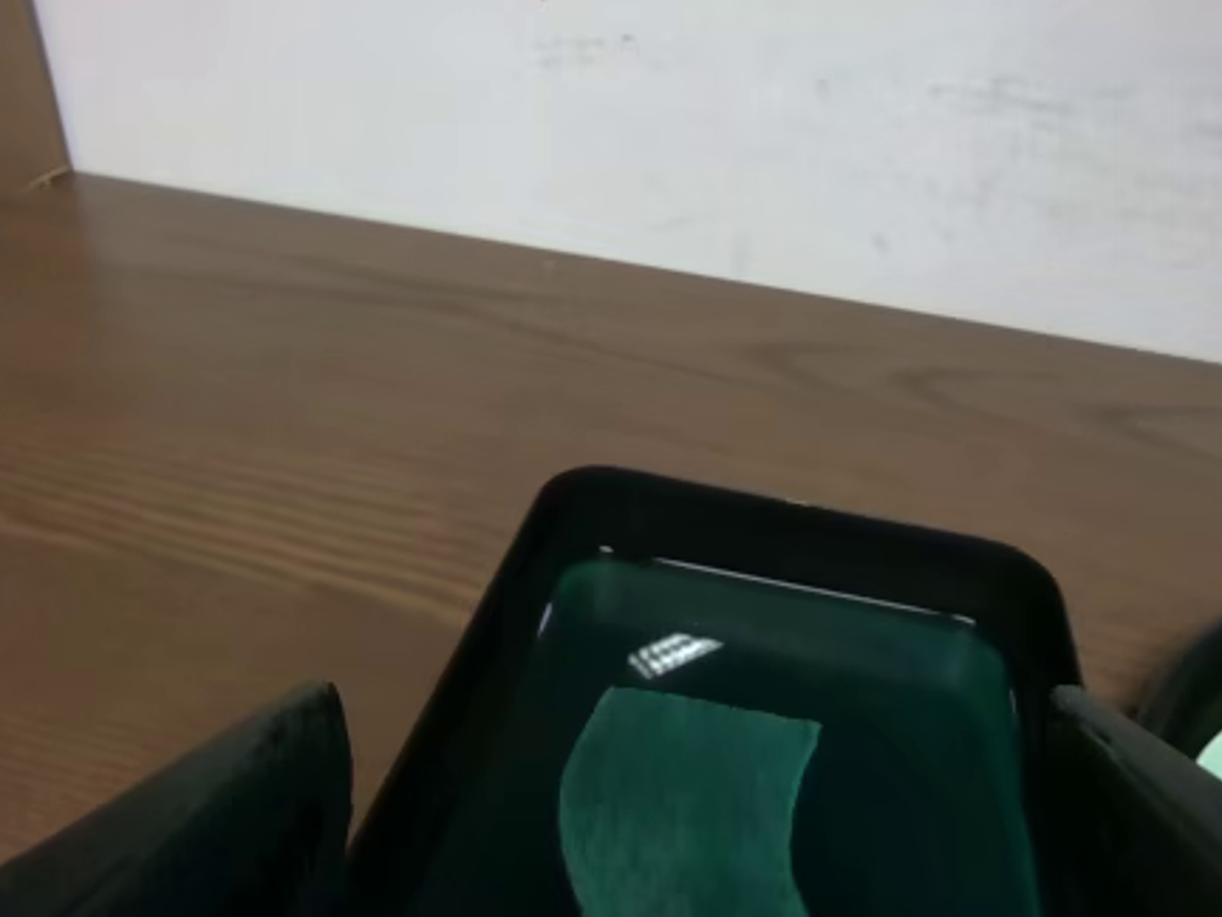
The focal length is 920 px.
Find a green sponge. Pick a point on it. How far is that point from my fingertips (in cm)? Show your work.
Where the fingertips would meet: pixel (682, 734), depth ≈ 9.5 cm
Green sponge: pixel (688, 765), depth ≈ 26.5 cm
Ahead = object depth − fingertip depth = 26.5 − 9.5 = 17.0 cm
Right of the fingertips ≈ 0.0 cm
Down from the fingertips ≈ 6.9 cm
Distance = √(ahead² + right² + down²) = √(17.0² + 0.0² + 6.9²) = 18.3 cm
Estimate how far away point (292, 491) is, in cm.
38.1
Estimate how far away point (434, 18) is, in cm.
55.2
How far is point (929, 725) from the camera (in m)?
0.310
